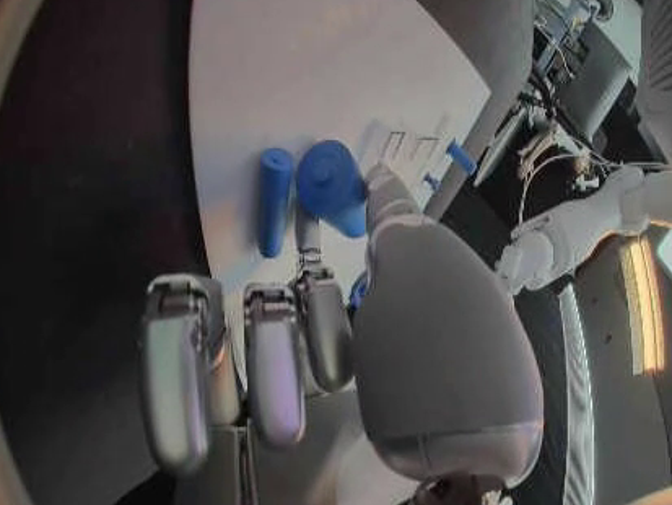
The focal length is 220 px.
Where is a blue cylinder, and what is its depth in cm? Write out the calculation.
Pixel: (274, 197)
Endpoints: (274, 149), (274, 256)
Apparent size = 256 - 149 = 107 px
Real size ≈ 4.7 cm
Distance = focal length * real size / apparent size = 220 * 4.7 / 107 = 9.7 cm
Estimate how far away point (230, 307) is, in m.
0.140
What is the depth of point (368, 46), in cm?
8.8
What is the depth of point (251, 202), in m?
0.102
